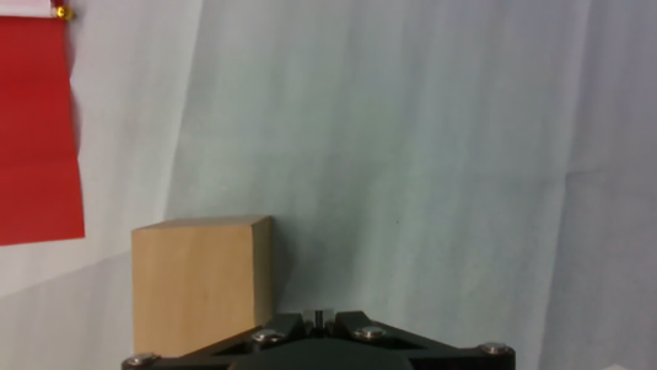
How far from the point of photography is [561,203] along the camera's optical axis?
1.046ft

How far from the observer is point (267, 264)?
301mm

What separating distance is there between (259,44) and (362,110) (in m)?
0.071

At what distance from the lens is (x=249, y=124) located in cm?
32.1

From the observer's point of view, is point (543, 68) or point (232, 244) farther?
point (543, 68)

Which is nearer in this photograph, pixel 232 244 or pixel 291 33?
pixel 232 244

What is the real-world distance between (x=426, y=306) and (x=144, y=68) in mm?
213

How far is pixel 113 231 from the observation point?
32.3cm

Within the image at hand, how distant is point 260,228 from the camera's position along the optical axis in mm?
288

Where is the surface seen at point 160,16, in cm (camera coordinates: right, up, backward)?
(-9.8, 9.8, -32.0)

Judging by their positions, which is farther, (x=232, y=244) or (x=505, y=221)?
(x=505, y=221)

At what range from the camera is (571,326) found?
32.0 cm

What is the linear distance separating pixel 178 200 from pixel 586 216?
0.234 m

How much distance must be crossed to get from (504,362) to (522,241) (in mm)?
213

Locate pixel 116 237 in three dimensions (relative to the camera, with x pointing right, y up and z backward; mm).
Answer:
(-123, -30, -323)

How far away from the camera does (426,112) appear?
0.319 meters

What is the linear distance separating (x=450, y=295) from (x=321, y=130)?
120mm

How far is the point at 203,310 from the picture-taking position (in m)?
0.265

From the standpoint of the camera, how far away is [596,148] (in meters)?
0.318

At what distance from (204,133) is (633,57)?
0.250 m

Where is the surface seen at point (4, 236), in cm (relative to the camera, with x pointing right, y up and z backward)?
(-18.7, -3.0, -32.2)
